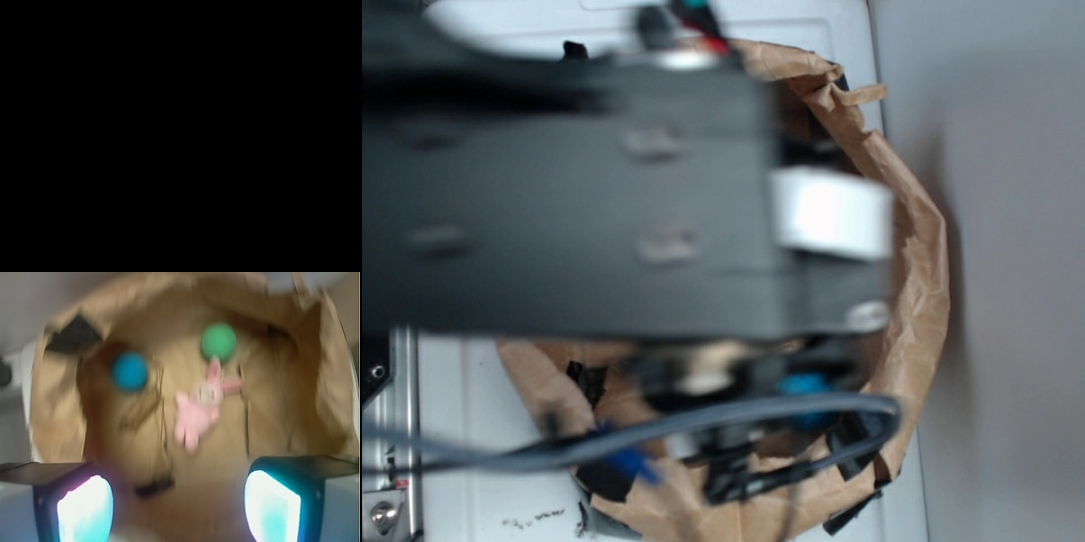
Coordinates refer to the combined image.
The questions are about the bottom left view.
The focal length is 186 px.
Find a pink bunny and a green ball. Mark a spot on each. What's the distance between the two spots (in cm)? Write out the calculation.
Pink bunny: pixel (199, 407), depth ~ 19.8 cm
Green ball: pixel (219, 340), depth ~ 19.5 cm
Difference in the image plane ~ 7.3 cm
Depth difference = 19.8 - 19.5 = 0.3 cm
Distance = sqrt(difference in the image plane**2 + depth difference**2) = sqrt(7.3**2 + 0.3**2) = 7.3 cm
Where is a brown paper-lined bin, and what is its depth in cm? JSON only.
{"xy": [56, 412], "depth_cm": 12.3}
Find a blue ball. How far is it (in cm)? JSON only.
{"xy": [129, 371], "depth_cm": 18.8}
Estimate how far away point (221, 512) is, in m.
0.224
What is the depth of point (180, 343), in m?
0.226
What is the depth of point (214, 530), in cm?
22.3
